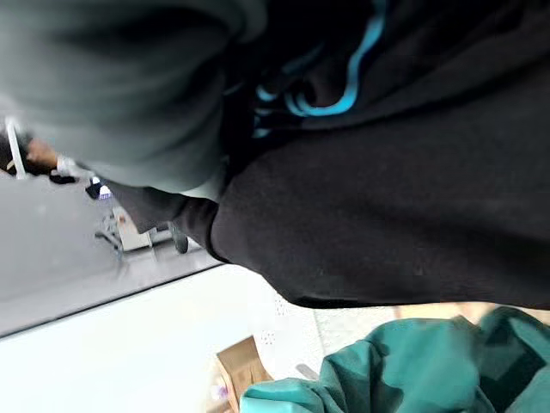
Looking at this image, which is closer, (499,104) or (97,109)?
(97,109)

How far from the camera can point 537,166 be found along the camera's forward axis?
0.09 metres

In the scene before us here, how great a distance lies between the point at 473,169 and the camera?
8.7cm

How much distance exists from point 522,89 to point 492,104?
1.6 cm

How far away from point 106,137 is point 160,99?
0.064 ft

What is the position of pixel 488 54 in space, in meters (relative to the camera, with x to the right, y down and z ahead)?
(0.069, -0.051, 0.080)

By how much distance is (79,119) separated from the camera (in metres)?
0.06

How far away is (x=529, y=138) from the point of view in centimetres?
8.8

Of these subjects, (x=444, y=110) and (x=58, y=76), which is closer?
(x=58, y=76)

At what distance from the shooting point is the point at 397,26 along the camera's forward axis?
7.2 cm

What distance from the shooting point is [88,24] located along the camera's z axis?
4.4cm

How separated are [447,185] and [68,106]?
4.35 inches

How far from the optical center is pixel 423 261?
3.27 inches

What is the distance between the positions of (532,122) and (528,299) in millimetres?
66

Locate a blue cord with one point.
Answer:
(352, 74)

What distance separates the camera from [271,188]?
84mm

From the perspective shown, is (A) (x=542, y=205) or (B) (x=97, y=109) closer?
(B) (x=97, y=109)

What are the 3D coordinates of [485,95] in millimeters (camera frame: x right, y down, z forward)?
(67, -37, 78)
